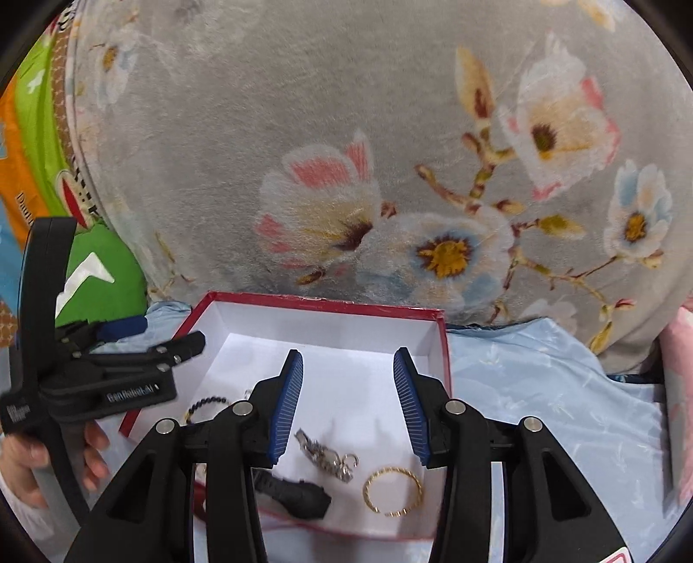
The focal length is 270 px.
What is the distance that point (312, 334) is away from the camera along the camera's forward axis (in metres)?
0.369

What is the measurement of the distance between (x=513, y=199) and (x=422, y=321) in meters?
0.184

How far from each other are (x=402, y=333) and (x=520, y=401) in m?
0.193

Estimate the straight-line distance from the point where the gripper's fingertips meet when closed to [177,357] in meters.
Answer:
0.115

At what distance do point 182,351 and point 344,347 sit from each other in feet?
0.809

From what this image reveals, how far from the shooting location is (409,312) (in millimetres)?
312

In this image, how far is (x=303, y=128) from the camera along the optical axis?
24.7 cm

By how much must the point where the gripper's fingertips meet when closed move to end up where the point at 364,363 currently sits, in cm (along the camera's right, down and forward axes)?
(2.1, 6.2, 22.8)

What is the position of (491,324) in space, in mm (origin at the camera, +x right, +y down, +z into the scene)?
(236, 54, 396)

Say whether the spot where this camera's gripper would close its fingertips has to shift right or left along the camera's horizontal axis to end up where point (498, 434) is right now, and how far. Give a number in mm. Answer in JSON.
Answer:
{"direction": "right", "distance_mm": 47}

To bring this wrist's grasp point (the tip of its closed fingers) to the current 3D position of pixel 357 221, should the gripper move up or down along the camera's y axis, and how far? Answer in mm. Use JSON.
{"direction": "up", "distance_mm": 122}

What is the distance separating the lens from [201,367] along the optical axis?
340mm

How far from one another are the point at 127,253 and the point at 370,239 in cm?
57.2

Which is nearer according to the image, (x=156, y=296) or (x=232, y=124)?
(x=232, y=124)

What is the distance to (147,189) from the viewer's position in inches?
13.24

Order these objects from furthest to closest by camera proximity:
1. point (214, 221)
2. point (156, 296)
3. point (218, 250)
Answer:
point (156, 296), point (218, 250), point (214, 221)

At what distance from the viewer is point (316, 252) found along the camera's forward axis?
1.195 feet

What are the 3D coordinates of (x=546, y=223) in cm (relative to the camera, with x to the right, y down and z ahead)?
(24.6, -8.4, 26.0)

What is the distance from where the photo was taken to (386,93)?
211 mm

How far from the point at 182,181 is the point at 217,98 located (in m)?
0.143

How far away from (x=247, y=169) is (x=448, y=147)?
0.234 m

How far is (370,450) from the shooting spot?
262 millimetres

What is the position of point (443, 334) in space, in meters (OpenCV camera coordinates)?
(0.105, 0.047, 0.282)

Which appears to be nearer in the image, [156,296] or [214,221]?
[214,221]

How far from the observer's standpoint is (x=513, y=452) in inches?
2.42

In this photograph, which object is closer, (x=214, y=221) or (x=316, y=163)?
(x=316, y=163)

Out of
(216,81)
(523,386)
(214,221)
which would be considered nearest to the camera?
(216,81)
